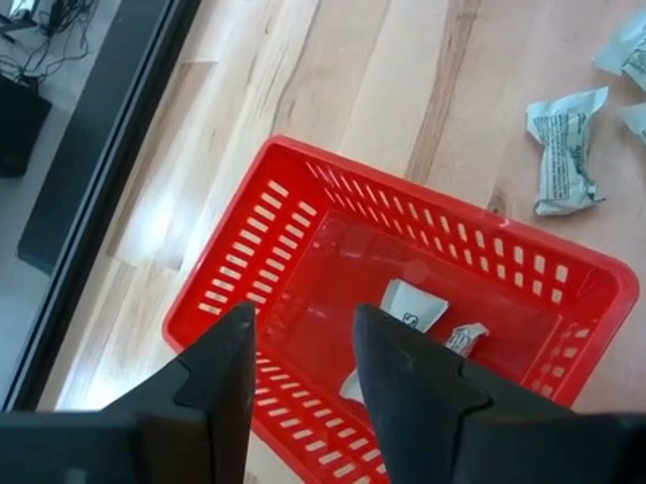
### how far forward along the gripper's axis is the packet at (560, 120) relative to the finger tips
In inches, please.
3.8 inches

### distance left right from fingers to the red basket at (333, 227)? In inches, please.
1.0 inches to the right

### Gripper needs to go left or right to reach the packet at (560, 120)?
right

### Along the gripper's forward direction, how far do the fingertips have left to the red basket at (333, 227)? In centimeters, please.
12.9 centimeters

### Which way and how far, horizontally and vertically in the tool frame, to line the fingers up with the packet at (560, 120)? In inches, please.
4.5 inches to the right and 1.7 inches up

